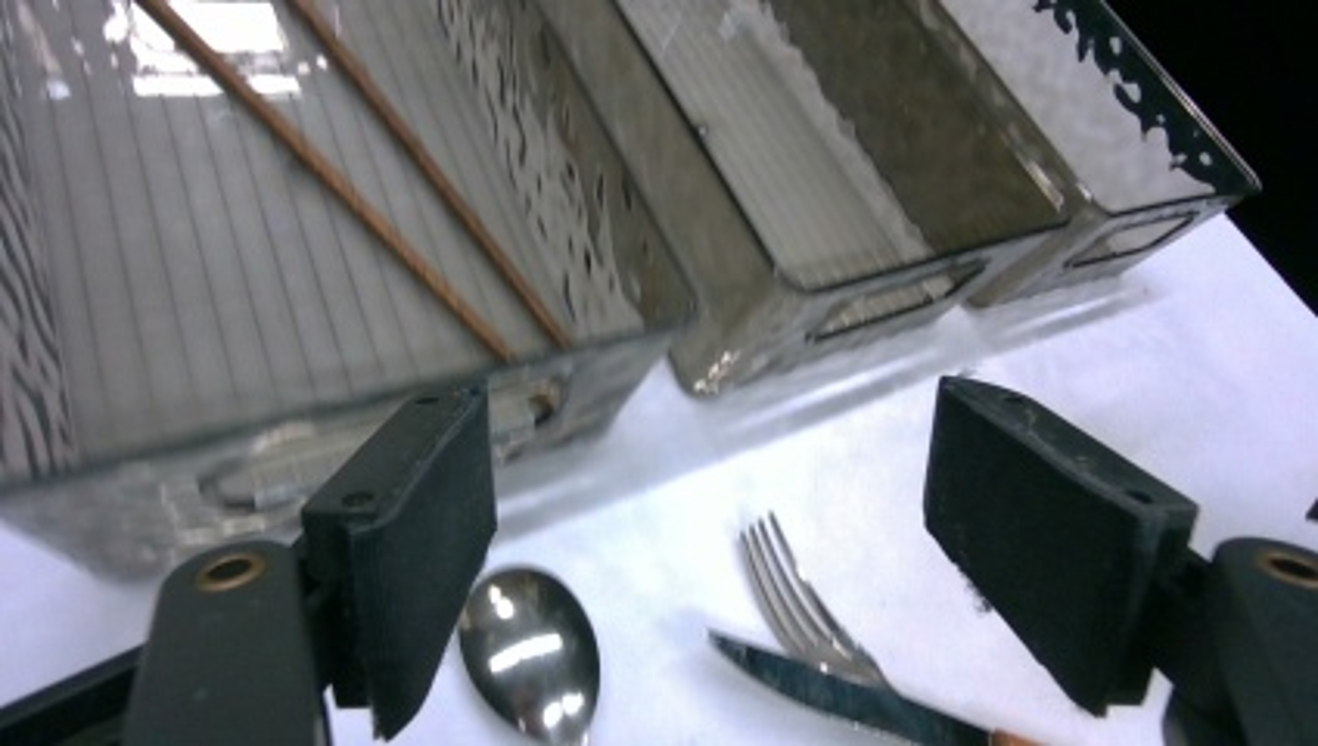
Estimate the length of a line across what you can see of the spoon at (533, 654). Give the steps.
Real size ≈ 3.8 cm
Edges: (464, 654), (598, 654)
Size in pixels = 598 - 464 = 134 px
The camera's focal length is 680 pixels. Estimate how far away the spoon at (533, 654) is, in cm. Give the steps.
Depth = focal length · real size / size in pixels = 680 · 3.8 / 134 = 19.3 cm
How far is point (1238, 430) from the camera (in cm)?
36.9
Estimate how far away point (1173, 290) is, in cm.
41.5
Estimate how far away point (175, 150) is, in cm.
22.7
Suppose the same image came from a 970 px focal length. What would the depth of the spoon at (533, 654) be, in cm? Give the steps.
Depth = focal length · real size / size in pixels = 970 · 3.8 / 134 = 27.5 cm
